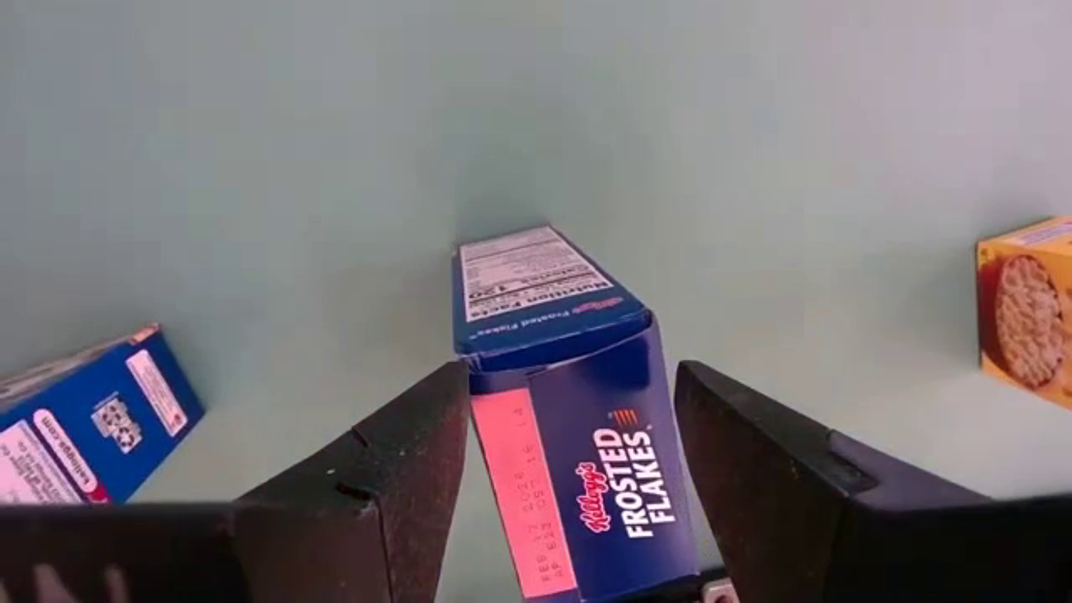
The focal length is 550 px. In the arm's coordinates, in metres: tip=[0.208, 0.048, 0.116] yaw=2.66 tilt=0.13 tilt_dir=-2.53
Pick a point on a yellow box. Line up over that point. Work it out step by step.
Yellow box: pixel (1025, 258)
Going straight down, the gripper lands at: (587, 394)
Gap right in the image ~ 0.208 m
Gap up in the image ~ 0.007 m
Image right, in the arm's axes = (cos(yaw), sin(yaw)) = (cos(2.66), sin(2.66)) = (-0.886, 0.463)
Image up, in the arm's axes = (-sin(yaw), cos(yaw)) = (-0.463, -0.886)
Move = gap right * image right + gap up * image up = 0.208 * (-0.886, 0.463) + 0.007 * (-0.463, -0.886) = (-0.188, 0.090) m
Target = tip + move = (0.208, 0.048) + (-0.188, 0.090) = (0.020, 0.138) m
Distance to move = sqrt((-0.188)**2 + 0.090**2) = 0.208 m
Already lined up (within 0.02 m)? 0.208 >= 0.02, so no
